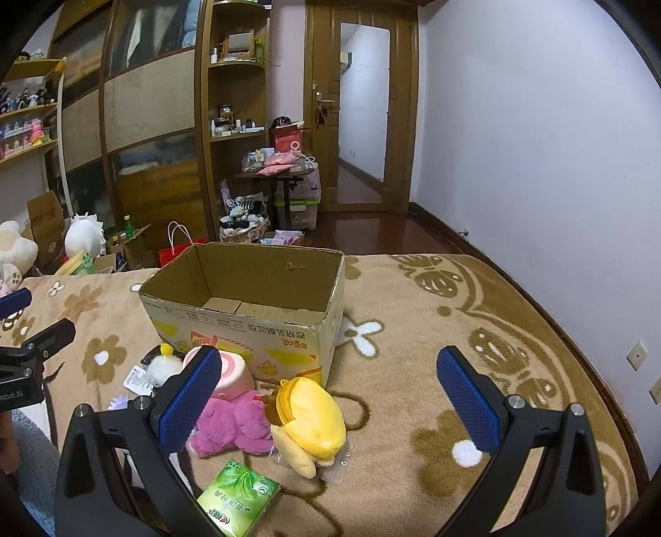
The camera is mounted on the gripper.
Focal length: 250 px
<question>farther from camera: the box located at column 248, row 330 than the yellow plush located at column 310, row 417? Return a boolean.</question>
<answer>True</answer>
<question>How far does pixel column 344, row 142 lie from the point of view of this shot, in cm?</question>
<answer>Roughly 183.5 cm from the viewpoint.</answer>
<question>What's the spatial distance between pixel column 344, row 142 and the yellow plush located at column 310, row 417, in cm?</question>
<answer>202.4 cm</answer>
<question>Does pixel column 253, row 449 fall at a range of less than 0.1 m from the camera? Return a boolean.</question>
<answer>False</answer>
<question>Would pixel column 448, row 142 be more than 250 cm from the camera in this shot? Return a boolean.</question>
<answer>False</answer>
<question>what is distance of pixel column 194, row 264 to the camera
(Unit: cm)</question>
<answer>Pixel column 194, row 264 sits about 37.2 cm away.</answer>
